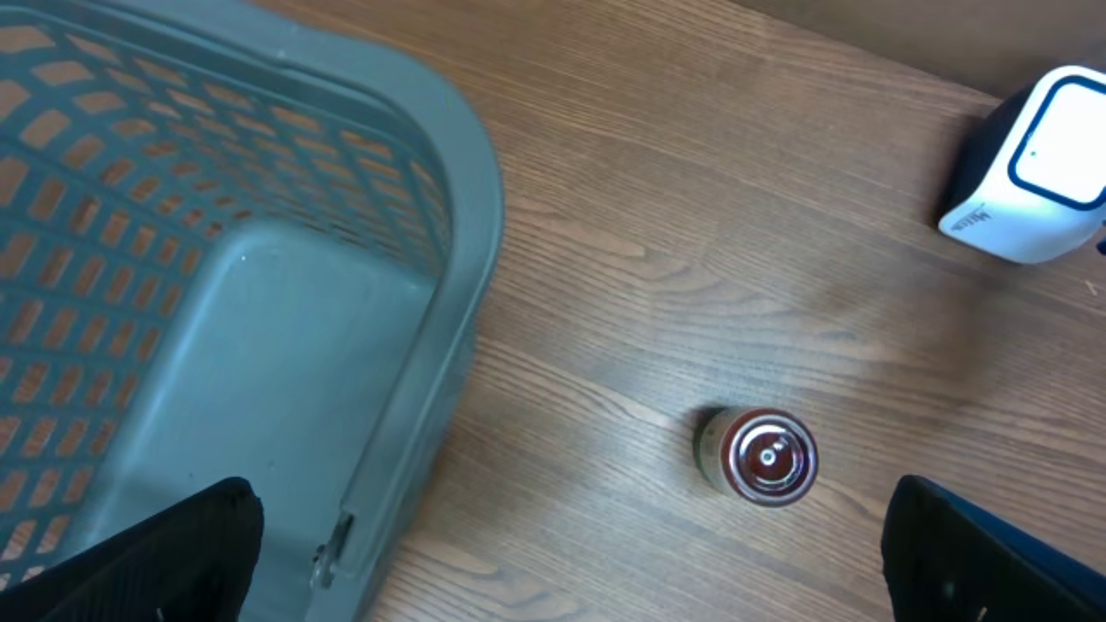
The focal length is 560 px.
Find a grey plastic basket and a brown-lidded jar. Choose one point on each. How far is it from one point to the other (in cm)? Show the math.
Grey plastic basket: pixel (251, 192), depth: about 40.2 cm
Brown-lidded jar: pixel (754, 443), depth: about 36.4 cm
Offset in the image plane: about 38.8 cm
Depth offset = 40.2 - 36.4 = 3.8 cm
Total distance = sqrt(offset in the image plane^2 + depth offset^2) = sqrt(38.8^2 + 3.8^2) = 39.0 cm
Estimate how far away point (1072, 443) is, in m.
0.444
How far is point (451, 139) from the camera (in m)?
0.197
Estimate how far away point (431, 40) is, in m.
0.518
